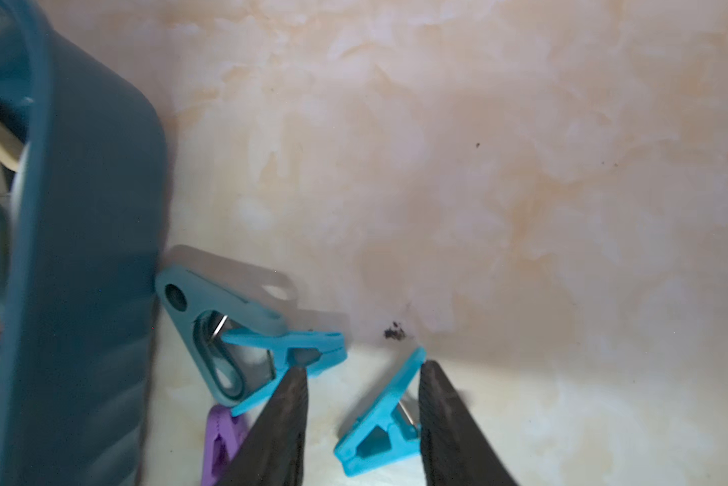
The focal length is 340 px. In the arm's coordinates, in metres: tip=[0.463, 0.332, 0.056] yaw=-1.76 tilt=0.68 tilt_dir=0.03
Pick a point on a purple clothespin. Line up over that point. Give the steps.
Purple clothespin: at (226, 432)
Where the gripper would land: (386, 354)
Gap right in the picture ≈ -0.061 m
Gap up in the picture ≈ -0.027 m
Picture right, in the arm's axes = (cos(yaw), sin(yaw)) = (cos(-1.76), sin(-1.76)) = (-0.188, -0.982)
Picture up, in the arm's axes = (-sin(yaw), cos(yaw)) = (0.982, -0.188)
Move = gap right × picture right + gap up × picture up = -0.061 × (-0.188, -0.982) + (-0.027) × (0.982, -0.188) = (-0.015, 0.065) m
Goal = tip + move = (0.463, 0.332) + (-0.015, 0.065) = (0.448, 0.397) m
Length of the move = √((-0.015)² + 0.065²) = 0.067 m
Lined up already (within 0.02 m)? 0.067 ≥ 0.02, so no
